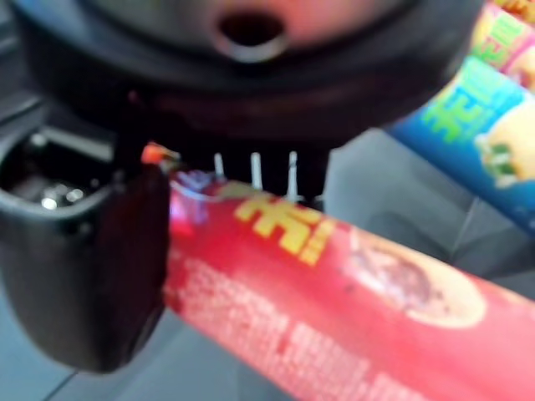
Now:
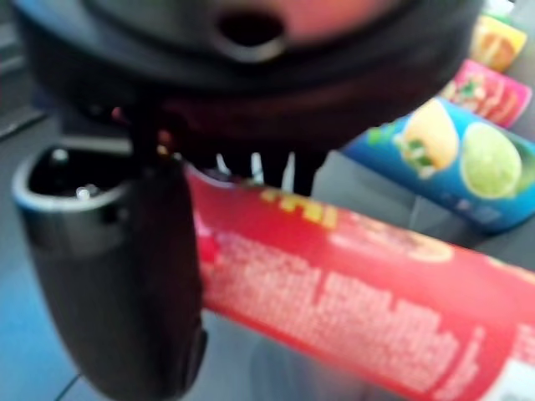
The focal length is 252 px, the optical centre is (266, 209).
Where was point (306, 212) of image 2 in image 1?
moved
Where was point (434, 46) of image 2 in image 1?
on the gripper
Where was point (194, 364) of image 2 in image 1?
on the gripper
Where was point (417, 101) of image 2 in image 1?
on the gripper
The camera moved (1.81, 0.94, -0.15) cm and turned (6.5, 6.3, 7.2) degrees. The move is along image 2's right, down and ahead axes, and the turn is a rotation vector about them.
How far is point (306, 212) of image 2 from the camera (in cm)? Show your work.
Match in image 1: it moved, so can't triangulate
Depth by eye ≈ 9.3 cm
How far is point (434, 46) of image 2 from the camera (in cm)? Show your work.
Match in image 1: it moves with the camera, so can't triangulate
Depth by eye ≈ 5.1 cm
